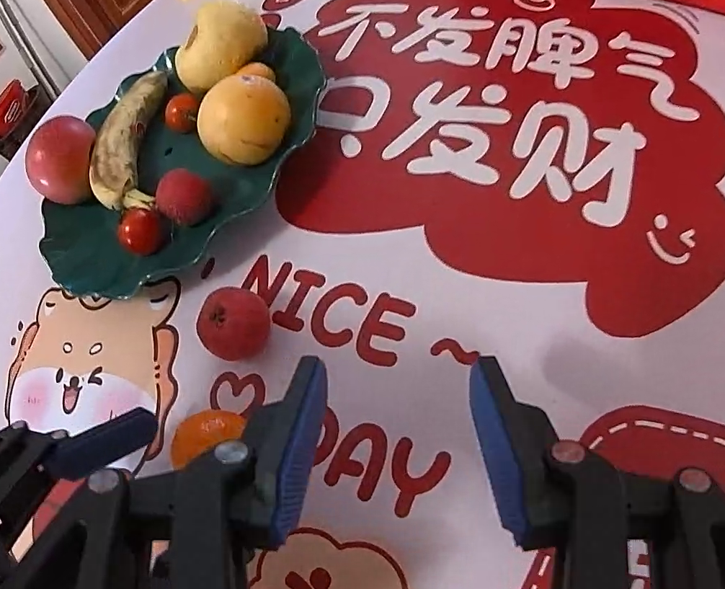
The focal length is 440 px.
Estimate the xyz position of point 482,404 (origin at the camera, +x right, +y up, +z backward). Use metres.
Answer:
(0.030, -0.028, -0.106)

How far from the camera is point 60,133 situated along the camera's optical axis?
24.4 centimetres

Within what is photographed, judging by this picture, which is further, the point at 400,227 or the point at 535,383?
the point at 400,227

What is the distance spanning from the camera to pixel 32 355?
0.844 feet

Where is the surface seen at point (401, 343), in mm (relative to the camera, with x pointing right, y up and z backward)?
(17, -22, -192)

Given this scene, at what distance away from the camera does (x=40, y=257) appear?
0.300m

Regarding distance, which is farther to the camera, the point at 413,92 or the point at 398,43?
the point at 398,43

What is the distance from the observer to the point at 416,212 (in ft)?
0.712

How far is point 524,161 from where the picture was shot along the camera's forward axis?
212 millimetres

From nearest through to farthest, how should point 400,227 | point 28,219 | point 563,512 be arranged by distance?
point 563,512, point 400,227, point 28,219

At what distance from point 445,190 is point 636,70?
161 millimetres

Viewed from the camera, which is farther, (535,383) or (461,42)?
(461,42)

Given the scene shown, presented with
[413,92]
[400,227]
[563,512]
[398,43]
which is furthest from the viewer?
[398,43]

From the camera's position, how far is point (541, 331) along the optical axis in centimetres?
17.6

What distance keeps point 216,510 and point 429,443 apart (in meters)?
0.119

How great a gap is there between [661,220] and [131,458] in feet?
0.983

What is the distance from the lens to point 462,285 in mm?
195

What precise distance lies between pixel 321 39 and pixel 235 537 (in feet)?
1.123

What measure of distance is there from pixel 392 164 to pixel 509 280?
0.306 ft

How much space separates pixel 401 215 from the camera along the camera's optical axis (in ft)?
0.717

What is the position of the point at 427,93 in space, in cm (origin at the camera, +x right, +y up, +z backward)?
(3.9, 12.4, -25.0)

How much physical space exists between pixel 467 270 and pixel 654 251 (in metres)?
0.092

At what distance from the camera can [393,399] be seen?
0.601 feet
